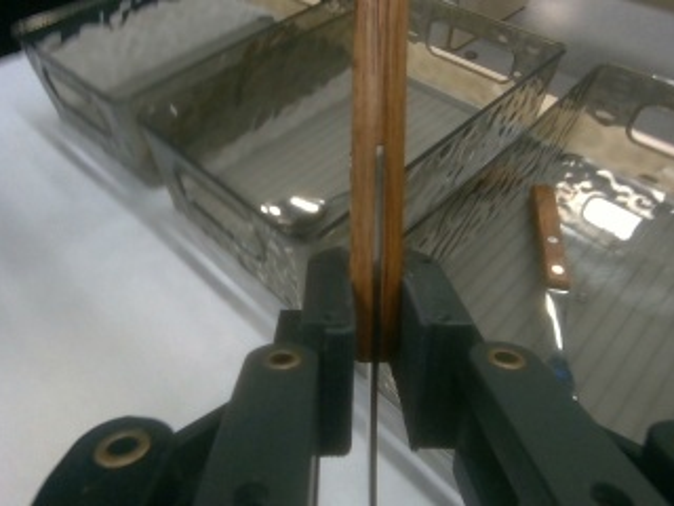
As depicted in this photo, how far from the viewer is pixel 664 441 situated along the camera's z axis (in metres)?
0.056

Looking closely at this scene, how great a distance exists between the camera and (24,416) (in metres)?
0.235

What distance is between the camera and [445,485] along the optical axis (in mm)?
217

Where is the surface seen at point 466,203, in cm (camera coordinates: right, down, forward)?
(7.1, -2.7, 25.5)

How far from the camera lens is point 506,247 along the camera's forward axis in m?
0.305

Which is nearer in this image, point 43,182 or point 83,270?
point 83,270

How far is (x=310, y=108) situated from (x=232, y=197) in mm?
194

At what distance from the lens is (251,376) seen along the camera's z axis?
0.211 ft

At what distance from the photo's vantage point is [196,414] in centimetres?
23.7

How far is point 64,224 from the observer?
32.0 centimetres

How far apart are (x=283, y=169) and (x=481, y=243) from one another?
0.157 metres

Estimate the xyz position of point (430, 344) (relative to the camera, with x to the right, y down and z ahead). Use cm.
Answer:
(1.5, 1.5, 7.5)

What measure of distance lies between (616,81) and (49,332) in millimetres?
397

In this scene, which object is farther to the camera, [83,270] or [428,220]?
[83,270]

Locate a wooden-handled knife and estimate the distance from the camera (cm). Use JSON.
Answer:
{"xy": [380, 159], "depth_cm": 8.0}

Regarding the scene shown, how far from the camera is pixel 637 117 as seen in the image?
319mm

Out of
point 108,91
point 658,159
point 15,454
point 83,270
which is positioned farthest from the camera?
point 108,91

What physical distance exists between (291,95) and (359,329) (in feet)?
1.088
